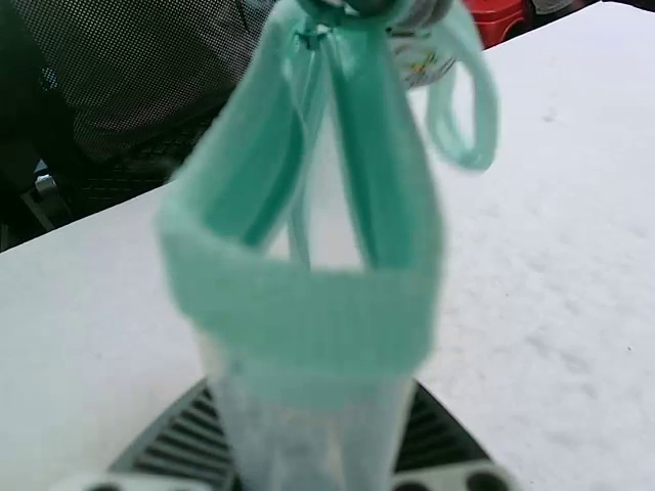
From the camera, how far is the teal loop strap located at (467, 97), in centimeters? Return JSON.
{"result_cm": 50.8}
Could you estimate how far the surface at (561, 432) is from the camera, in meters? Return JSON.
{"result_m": 0.232}
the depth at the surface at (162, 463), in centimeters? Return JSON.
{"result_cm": 8.2}
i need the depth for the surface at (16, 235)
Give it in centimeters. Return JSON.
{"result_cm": 136.9}
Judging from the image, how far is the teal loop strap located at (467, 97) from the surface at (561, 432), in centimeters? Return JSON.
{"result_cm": 37.8}
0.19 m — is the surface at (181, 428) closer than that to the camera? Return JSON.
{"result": true}
